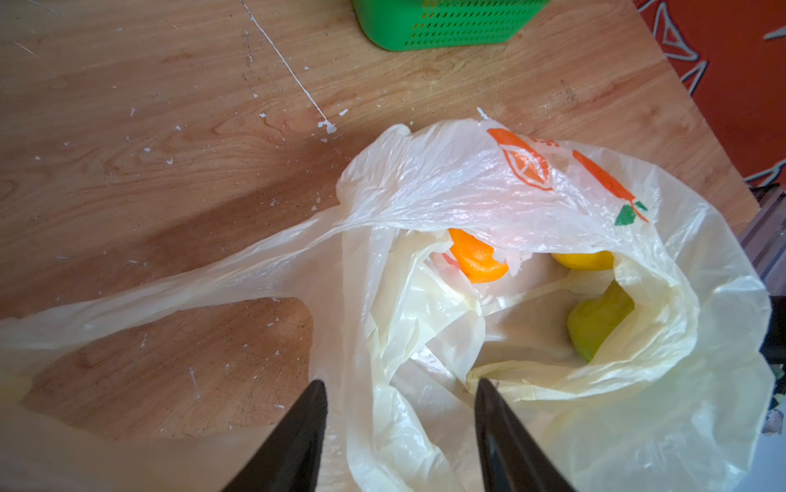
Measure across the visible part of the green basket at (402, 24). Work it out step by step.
Actual span ~ 17.9 cm
Opposite edges: (360, 25), (523, 25)
Span in pixels = 523 - 360 = 163 px
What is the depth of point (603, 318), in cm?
24.6
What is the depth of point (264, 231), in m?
0.225
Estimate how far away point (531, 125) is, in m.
0.329
